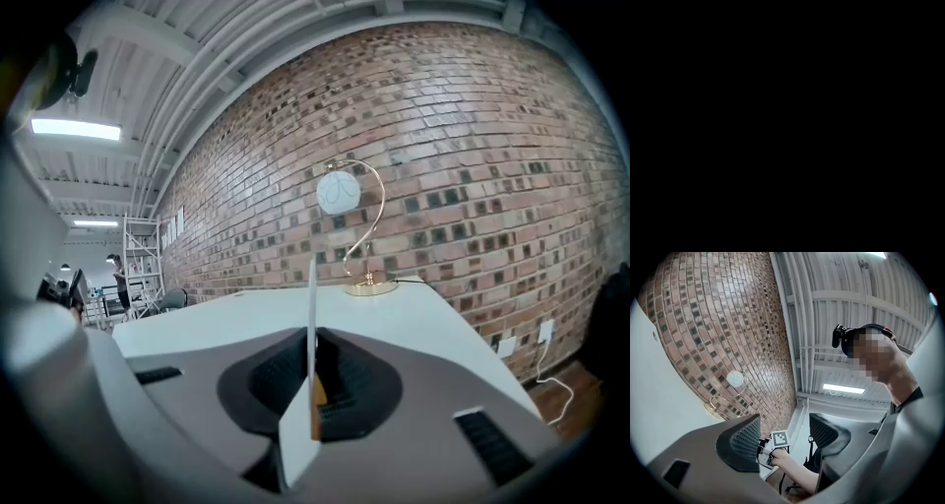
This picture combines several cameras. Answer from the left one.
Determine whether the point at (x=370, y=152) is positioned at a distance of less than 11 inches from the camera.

no

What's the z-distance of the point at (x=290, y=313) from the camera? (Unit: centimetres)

32.6

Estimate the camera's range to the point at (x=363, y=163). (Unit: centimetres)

49.9

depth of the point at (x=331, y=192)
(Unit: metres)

0.390

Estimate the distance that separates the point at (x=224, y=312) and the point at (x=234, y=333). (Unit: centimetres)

18.3

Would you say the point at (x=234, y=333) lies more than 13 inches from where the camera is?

no

